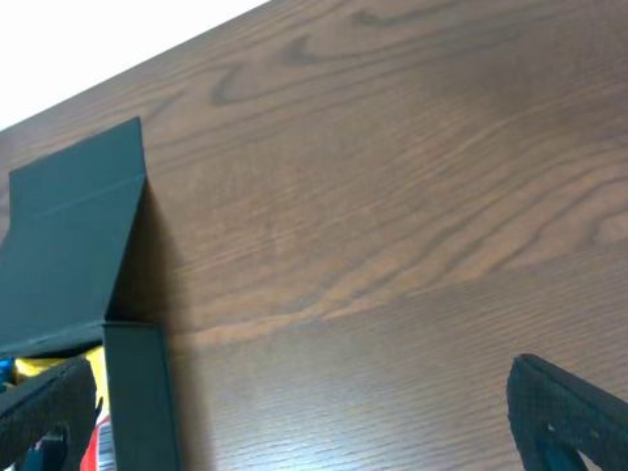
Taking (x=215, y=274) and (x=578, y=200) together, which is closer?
(x=578, y=200)

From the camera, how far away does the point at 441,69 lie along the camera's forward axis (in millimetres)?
392

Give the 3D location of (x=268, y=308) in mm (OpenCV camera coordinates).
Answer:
(-42, 67, 389)

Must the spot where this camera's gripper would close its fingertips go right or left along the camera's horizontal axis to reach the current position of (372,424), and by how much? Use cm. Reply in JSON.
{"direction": "right", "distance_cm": 5.1}

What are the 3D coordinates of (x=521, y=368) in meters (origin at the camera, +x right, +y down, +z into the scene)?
(0.044, 0.028, 0.093)

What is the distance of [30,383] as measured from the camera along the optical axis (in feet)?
0.247

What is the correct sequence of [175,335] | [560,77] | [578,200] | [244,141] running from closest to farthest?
[578,200] < [560,77] < [175,335] < [244,141]

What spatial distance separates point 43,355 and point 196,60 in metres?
0.350

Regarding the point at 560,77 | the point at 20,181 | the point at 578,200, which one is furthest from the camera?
the point at 20,181

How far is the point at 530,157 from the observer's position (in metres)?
0.355

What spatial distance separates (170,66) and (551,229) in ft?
1.409

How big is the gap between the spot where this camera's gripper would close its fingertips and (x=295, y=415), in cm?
29.3

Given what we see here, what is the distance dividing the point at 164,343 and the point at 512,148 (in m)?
0.362

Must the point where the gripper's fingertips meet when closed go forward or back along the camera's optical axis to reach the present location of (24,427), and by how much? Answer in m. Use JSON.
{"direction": "back", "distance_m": 0.025}

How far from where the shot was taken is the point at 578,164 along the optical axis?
0.344 m

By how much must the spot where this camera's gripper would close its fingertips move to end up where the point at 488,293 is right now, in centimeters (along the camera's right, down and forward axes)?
(14.2, 1.2, 24.7)

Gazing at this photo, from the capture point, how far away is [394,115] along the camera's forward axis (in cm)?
39.6

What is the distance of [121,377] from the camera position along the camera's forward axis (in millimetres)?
344

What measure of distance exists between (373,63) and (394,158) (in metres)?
0.103

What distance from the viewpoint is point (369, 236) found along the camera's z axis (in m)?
0.378

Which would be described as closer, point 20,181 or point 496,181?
point 496,181

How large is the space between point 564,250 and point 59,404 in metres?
0.351

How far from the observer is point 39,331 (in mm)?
356

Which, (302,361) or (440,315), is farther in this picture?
(302,361)

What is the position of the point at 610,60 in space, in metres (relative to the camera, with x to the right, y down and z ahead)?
(0.242, -0.143, 0.354)

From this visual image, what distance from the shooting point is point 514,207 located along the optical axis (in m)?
0.350

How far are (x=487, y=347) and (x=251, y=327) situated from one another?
199mm
